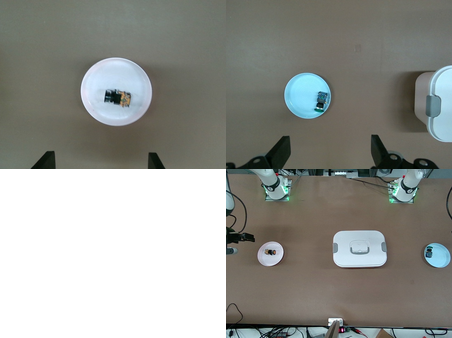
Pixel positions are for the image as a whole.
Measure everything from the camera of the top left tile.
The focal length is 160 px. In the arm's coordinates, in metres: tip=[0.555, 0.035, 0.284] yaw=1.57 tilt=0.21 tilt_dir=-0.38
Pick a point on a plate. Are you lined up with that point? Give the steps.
Plate: pixel (92, 78)
Where the gripper would land: (116, 91)
Error right in the image ≈ -0.063 m
Error up in the image ≈ 0.033 m
Image right, in the arm's axes = (cos(yaw), sin(yaw)) = (cos(1.57), sin(1.57)) = (0.001, 1.000)
Image up, in the arm's axes = (-sin(yaw), cos(yaw)) = (-1.000, 0.001)
Move = error right × image right + error up × image up = -0.063 × (0.001, 1.000) + 0.033 × (-1.000, 0.001) = (-0.033, -0.063) m
Goal = tip + move = (0.555, 0.035) + (-0.033, -0.063) = (0.522, -0.028) m
Length of the move = √((-0.033)² + (-0.063)²) = 0.071 m
Lined up (within 0.02 m)? 0.071 ≥ 0.02, so no
